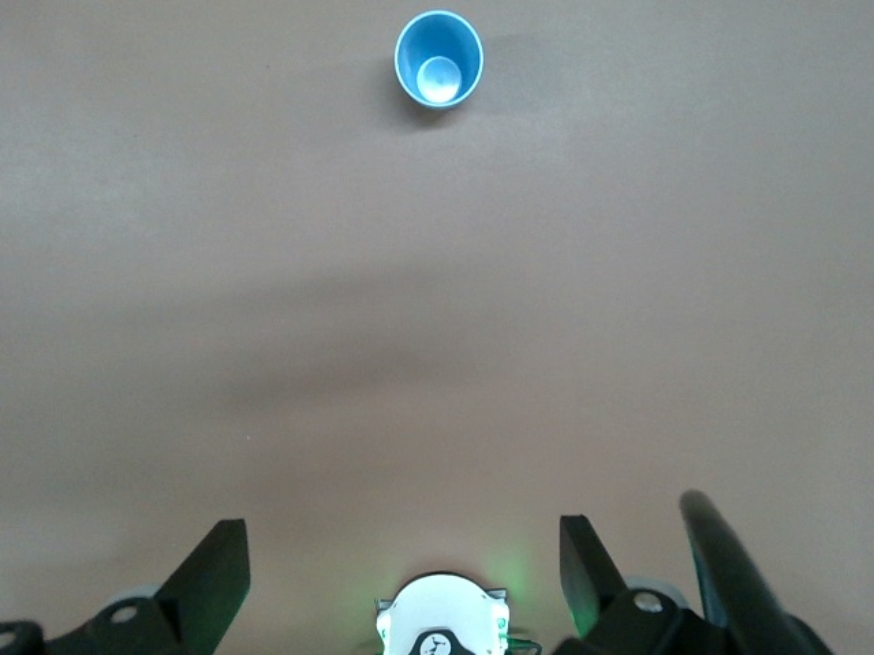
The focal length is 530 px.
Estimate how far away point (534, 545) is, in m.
0.719
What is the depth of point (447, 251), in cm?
61.0
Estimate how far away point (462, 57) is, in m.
0.535
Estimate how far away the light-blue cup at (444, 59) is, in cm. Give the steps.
Physical size: about 8.4 cm
Edges: (395, 59), (482, 59)
Size in the image = 482 - 395 = 87 px
Depth = focal length * physical size / size in the image = 530 * 8.4 / 87 = 51.2 cm
